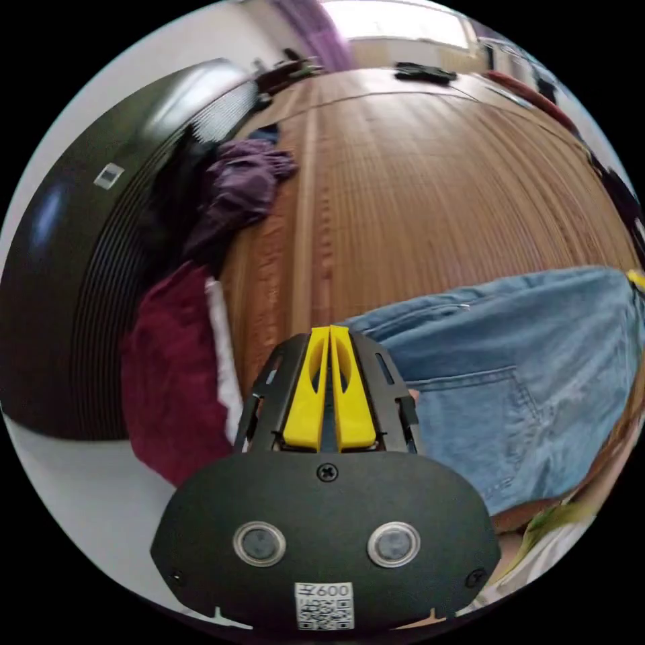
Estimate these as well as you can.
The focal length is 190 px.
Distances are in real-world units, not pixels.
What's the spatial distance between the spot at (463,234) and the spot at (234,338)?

approx. 515mm

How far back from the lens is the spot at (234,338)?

approx. 393mm

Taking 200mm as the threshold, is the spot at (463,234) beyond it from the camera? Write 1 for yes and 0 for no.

1

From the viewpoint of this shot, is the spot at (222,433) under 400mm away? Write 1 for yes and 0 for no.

1

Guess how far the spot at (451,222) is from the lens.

approx. 287mm

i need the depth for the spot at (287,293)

approx. 363mm

